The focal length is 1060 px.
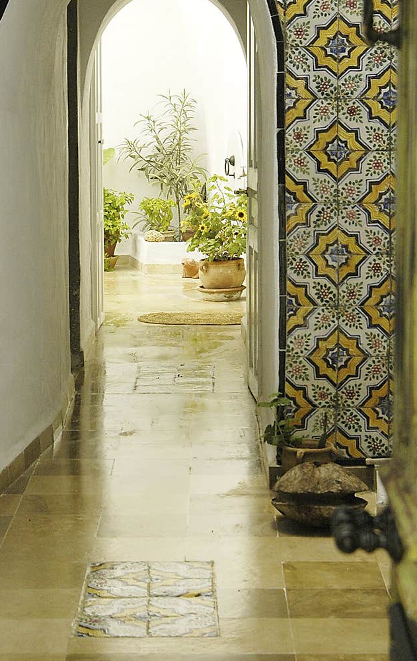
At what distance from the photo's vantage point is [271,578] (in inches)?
145

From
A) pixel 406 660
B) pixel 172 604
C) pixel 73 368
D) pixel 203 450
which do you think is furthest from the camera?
pixel 73 368

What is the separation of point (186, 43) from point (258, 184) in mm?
8067

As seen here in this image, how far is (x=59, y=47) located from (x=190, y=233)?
6.93 meters

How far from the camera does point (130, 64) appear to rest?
13141 mm

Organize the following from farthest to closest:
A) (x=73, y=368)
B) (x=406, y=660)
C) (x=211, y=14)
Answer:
(x=211, y=14) > (x=73, y=368) > (x=406, y=660)

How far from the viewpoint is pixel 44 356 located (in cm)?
538

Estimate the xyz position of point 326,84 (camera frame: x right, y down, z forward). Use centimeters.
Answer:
(50, -104, 444)

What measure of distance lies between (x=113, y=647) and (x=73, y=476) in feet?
5.67

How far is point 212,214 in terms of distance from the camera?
10371 mm

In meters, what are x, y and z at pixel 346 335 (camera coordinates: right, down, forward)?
(0.60, 0.02, 4.59)

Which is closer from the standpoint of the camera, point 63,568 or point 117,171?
point 63,568

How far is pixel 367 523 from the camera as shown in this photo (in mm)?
1577

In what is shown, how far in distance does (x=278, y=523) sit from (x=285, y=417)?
545mm

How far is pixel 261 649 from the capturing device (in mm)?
3136

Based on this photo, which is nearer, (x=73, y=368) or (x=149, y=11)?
(x=73, y=368)

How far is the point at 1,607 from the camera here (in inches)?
135

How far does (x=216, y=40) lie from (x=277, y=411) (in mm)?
8876

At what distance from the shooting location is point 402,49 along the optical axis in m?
1.64

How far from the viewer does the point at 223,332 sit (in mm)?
8412

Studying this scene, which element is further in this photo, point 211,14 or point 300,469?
point 211,14

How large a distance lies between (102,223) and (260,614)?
573cm

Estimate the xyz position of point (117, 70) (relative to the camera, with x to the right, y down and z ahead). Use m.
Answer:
(-1.14, -3.26, 13.15)
